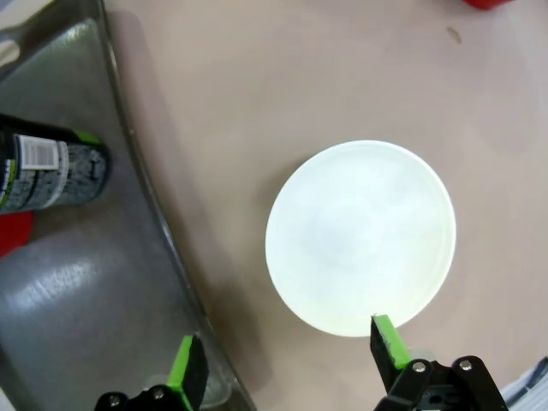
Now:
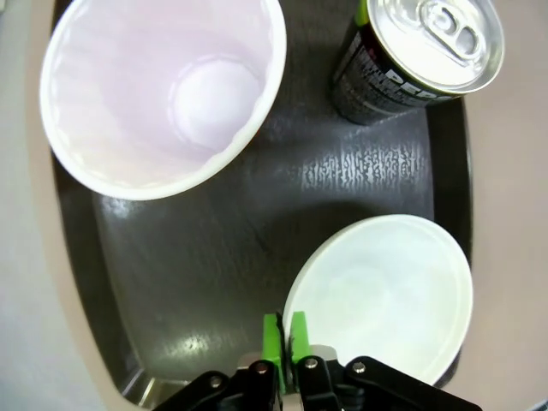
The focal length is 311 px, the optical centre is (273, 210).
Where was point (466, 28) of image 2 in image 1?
out of view
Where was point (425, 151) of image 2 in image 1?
[142, 205]
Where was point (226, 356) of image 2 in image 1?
[80, 396]
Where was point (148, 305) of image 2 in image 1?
[25, 361]
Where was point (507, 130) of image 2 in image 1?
[237, 148]
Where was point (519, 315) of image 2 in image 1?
[345, 340]
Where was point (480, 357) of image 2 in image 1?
[312, 388]
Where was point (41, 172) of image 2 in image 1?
out of view
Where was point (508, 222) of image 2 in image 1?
hidden
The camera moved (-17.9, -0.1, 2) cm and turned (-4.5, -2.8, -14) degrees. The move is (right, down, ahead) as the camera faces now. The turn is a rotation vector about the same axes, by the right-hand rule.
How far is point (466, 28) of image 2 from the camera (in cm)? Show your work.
Match in image 1: out of view, so can't triangulate
Depth by eye ≈ 7.3 cm
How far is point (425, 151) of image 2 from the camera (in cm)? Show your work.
Match in image 1: (142, 205)
Lens distortion: too large to triangulate
Depth by eye ≈ 19.0 cm
